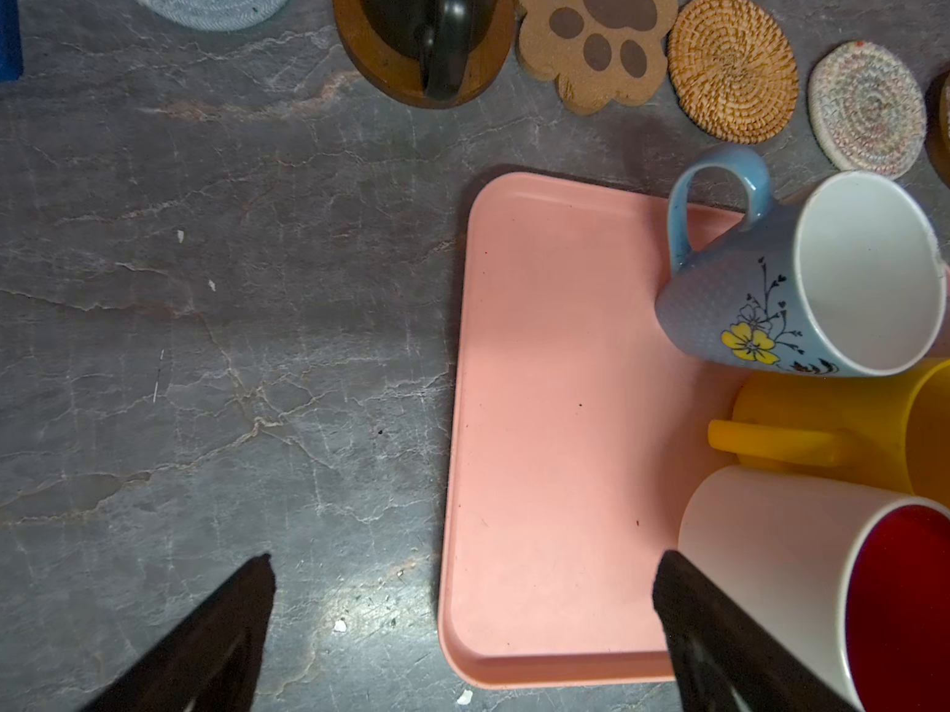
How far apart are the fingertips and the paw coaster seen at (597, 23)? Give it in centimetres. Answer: I estimate 32.0 centimetres.
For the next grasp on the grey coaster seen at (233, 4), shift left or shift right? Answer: Left.
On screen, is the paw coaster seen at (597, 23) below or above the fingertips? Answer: The paw coaster seen at (597, 23) appears above the fingertips in the 2D image.
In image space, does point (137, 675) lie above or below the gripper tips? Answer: In the photo, point (137, 675) is below the gripper tips.
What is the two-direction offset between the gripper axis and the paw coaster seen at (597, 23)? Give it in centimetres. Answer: Shift 9.3 centimetres to the right and 14.0 centimetres up.
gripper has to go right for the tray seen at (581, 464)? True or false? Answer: true
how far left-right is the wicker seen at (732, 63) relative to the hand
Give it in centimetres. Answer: It's 19.6 centimetres to the right.
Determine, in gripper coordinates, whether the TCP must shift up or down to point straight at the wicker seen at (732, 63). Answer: In the gripper's own frame, the vertical direction toward the wicker seen at (732, 63) is up.
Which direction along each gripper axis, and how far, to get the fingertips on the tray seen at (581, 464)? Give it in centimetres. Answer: The hand-frame displacement from the fingertips to the tray seen at (581, 464) is 7.3 centimetres to the right, 8.8 centimetres down and 13.1 centimetres forward.
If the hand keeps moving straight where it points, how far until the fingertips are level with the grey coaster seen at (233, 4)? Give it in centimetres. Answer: Estimated 22.4 centimetres.
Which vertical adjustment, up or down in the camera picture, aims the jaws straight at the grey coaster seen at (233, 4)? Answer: Move the hand up.
